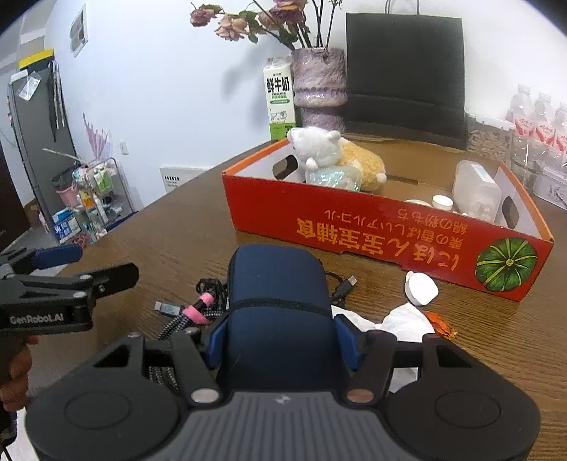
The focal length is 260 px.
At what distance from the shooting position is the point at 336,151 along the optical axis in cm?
29.4

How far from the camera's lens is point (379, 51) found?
394 millimetres

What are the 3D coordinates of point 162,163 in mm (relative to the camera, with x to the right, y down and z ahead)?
(-620, -468, 1173)

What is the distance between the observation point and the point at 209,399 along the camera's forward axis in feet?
0.177

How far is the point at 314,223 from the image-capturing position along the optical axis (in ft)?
0.803

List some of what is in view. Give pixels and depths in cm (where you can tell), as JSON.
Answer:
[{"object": "red box", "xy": [383, 236], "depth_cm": 21.5}, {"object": "braided cable", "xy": [182, 318]}, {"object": "navy case", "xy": [278, 301], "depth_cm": 12.0}]

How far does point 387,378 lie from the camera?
0.209 ft

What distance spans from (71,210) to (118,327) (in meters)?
2.179

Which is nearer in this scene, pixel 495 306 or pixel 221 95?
pixel 495 306

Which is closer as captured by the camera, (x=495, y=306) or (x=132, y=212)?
(x=495, y=306)

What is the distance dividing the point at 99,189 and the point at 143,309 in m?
1.540

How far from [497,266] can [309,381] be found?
0.626 ft

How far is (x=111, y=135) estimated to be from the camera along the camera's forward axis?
1292mm

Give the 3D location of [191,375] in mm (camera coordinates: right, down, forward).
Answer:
(-26, 33, 64)

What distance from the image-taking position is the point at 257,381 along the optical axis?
90 mm

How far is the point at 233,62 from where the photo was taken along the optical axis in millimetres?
677

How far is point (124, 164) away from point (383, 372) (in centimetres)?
180.5

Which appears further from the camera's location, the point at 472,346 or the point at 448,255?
the point at 448,255
